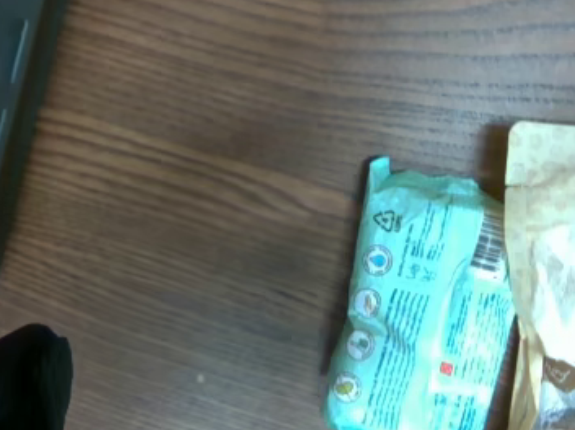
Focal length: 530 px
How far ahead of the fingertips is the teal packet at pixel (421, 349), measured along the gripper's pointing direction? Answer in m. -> Roughly 0.098 meters ahead of the tips.
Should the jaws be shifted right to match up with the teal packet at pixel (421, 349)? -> yep
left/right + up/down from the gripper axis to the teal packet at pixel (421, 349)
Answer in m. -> Move the gripper 0.044 meters to the right and 0.096 meters down.
